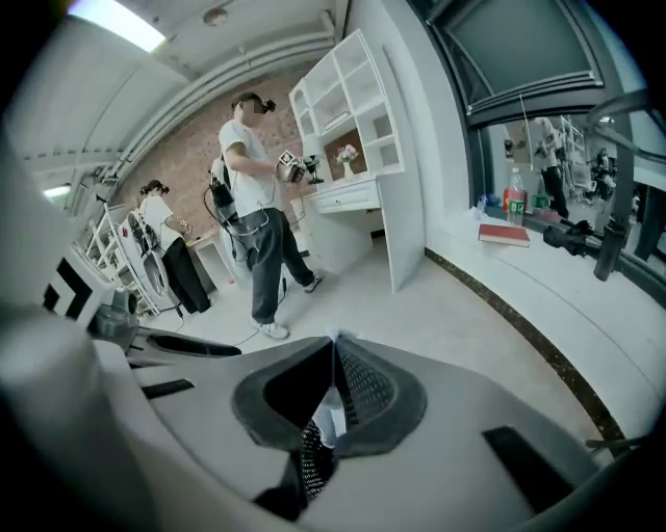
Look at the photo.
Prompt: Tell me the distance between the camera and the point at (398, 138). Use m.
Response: 0.83

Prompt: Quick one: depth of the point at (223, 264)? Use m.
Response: 1.80

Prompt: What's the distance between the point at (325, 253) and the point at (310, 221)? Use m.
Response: 0.31

